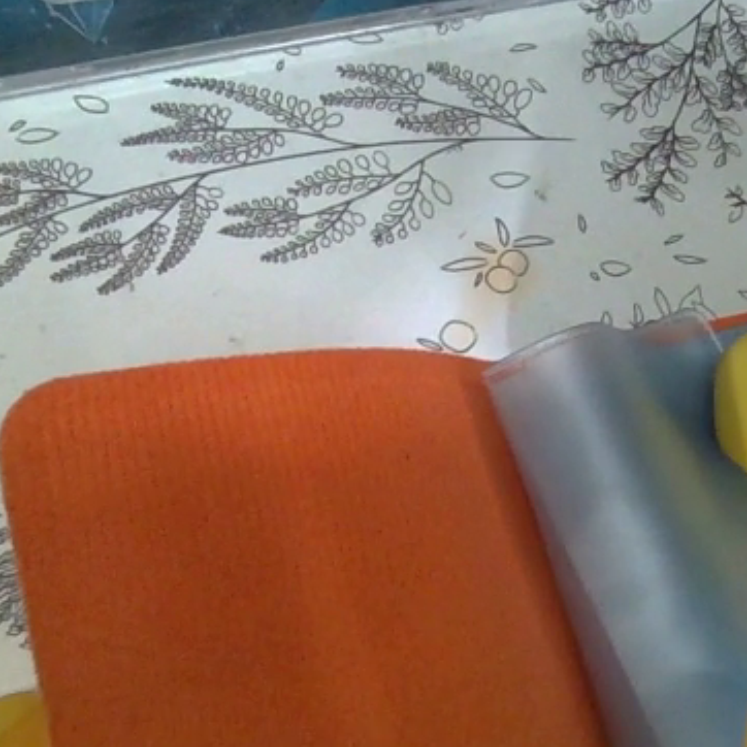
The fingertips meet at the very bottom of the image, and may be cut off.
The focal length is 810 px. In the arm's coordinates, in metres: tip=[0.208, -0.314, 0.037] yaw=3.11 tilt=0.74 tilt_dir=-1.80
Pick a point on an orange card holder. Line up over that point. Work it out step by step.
Orange card holder: at (289, 618)
Going straight down, the gripper lands at: (400, 719)
Gap right in the image: about -0.014 m
Gap up in the image: about 0.013 m
Image right, in the arm's axes = (cos(yaw), sin(yaw)) = (cos(3.11), sin(3.11)) = (-1.000, 0.032)
Image up, in the arm's axes = (-sin(yaw), cos(yaw)) = (-0.032, -1.000)
Move = gap right * image right + gap up * image up = -0.014 * (-1.000, 0.032) + 0.013 * (-0.032, -1.000) = (0.014, -0.013) m
New position = tip + move = (0.208, -0.314) + (0.014, -0.013) = (0.222, -0.327) m
Distance to move = sqrt(0.014^2 + (-0.013)^2) = 0.019 m
Lined up to begin with (within 0.02 m)? 0.019 < 0.02, so yes
